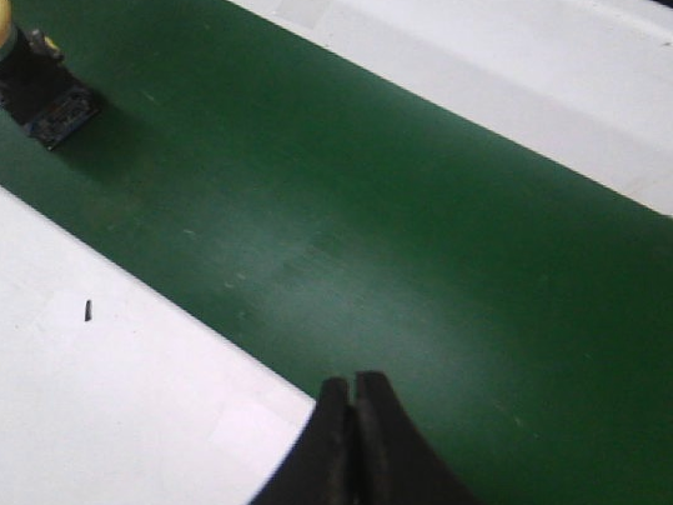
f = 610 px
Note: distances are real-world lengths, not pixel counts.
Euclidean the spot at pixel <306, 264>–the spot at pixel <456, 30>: 0.20m
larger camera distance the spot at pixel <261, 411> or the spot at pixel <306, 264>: the spot at pixel <261, 411>
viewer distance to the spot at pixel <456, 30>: 0.39m
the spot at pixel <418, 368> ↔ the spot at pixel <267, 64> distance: 0.17m
